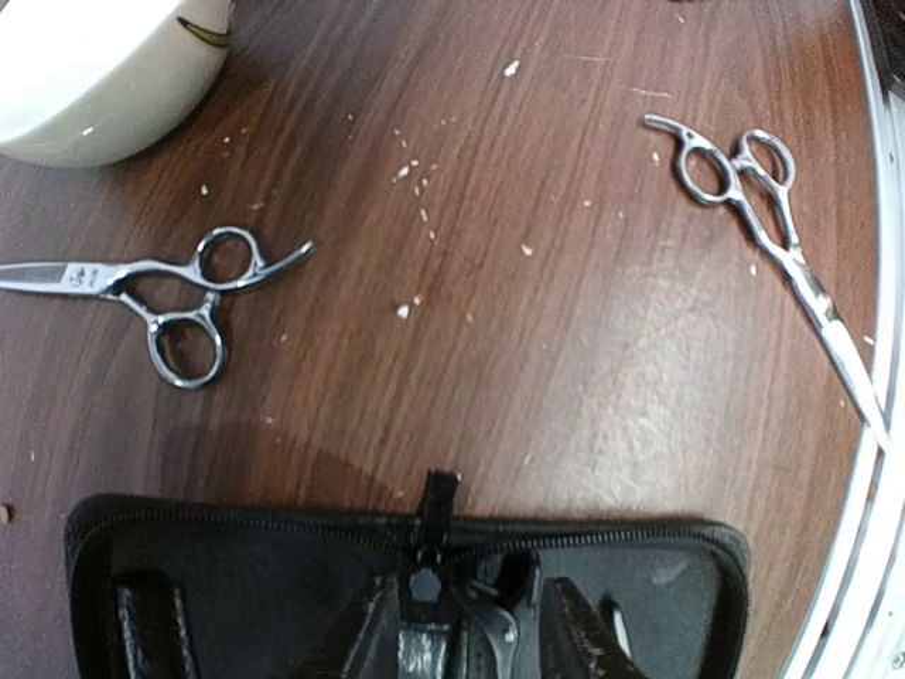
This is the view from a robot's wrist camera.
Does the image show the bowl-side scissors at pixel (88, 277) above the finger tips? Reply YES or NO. YES
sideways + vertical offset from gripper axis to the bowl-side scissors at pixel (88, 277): 14.4 cm left, then 5.5 cm up
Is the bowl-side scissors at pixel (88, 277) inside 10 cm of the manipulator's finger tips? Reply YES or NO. NO
